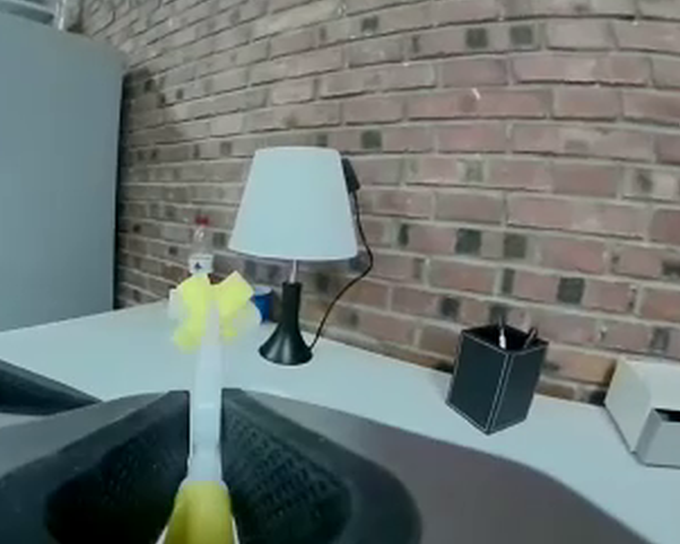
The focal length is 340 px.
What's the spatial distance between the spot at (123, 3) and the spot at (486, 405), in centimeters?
Approximately 152.7 cm
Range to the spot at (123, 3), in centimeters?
Approximately 83.6 cm
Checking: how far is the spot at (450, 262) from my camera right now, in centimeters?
Approximately 63.0 cm
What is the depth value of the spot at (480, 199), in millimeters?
Approximately 596 mm
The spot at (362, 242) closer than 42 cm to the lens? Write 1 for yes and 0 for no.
0
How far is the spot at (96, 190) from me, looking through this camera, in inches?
Approximately 31.1 in
